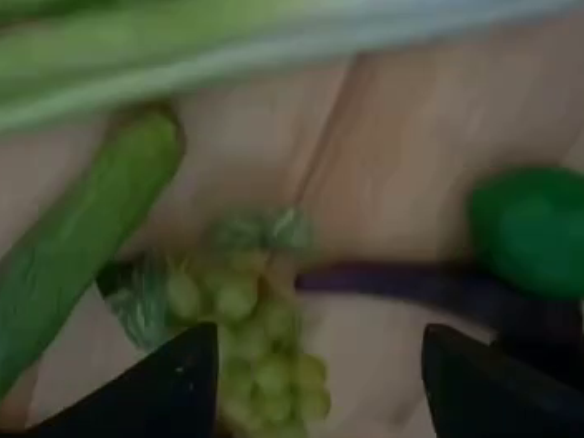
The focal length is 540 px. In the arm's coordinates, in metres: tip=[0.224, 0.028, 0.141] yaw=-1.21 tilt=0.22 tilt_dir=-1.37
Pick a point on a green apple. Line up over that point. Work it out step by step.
Green apple: pixel (554, 229)
Going straight down, the gripper lands at: (230, 176)
Offset right in the picture ≈ 0.150 m
Offset up in the picture ≈ -0.024 m
Picture right, in the arm's axes = (cos(yaw), sin(yaw)) = (cos(-1.21), sin(-1.21)) = (0.353, -0.936)
Picture up, in the arm's axes = (-sin(yaw), cos(yaw)) = (0.936, 0.353)
Move = offset right · picture right + offset up · picture up = 0.150 · (0.353, -0.936) + (-0.024) · (0.936, 0.353) = (0.030, -0.149) m
Target = tip + move = (0.224, 0.028) + (0.030, -0.149) = (0.254, -0.121) m
Length of the move = √(0.030² + (-0.149)²) = 0.152 m
Already lined up (within 0.02 m)? 0.152 ≥ 0.02, so no
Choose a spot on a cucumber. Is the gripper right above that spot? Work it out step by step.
Cucumber: pixel (63, 262)
Going straight down, the gripper lands at: (230, 176)
Offset right in the picture ≈ -0.074 m
Offset up in the picture ≈ -0.022 m
Picture right, in the arm's axes = (cos(yaw), sin(yaw)) = (cos(-1.21), sin(-1.21)) = (0.353, -0.936)
Picture up, in the arm's axes = (-sin(yaw), cos(yaw)) = (0.936, 0.353)
Move = offset right · picture right + offset up · picture up = -0.074 · (0.353, -0.936) + (-0.022) · (0.936, 0.353) = (-0.047, 0.061) m
Target = tip + move = (0.224, 0.028) + (-0.047, 0.061) = (0.177, 0.089) m
Length of the move = √((-0.047)² + 0.061²) = 0.077 m
Lined up (within 0.02 m)? 0.077 ≥ 0.02, so no
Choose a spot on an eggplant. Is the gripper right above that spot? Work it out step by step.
Eggplant: pixel (410, 281)
Going straight down, the gripper lands at: (230, 176)
Offset right in the picture ≈ 0.095 m
Offset up in the picture ≈ -0.062 m
Picture right, in the arm's axes = (cos(yaw), sin(yaw)) = (cos(-1.21), sin(-1.21)) = (0.353, -0.936)
Picture up, in the arm's axes = (-sin(yaw), cos(yaw)) = (0.936, 0.353)
Move = offset right · picture right + offset up · picture up = 0.095 · (0.353, -0.936) + (-0.062) · (0.936, 0.353) = (-0.024, -0.111) m
Target = tip + move = (0.224, 0.028) + (-0.024, -0.111) = (0.200, -0.083) m
Length of the move = √((-0.024)² + (-0.111)²) = 0.114 m
Lined up (within 0.02 m)? 0.114 ≥ 0.02, so no
